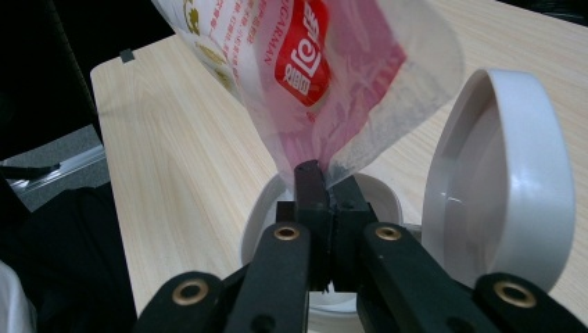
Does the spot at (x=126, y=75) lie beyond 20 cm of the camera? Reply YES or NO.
YES
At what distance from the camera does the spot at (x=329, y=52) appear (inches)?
about 3.9 in
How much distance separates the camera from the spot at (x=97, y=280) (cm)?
about 34.6 cm
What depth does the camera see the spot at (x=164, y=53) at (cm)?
about 51.1 cm
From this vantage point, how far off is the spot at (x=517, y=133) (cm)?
about 7.4 cm
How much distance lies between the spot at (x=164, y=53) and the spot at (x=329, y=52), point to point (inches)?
about 19.6 in
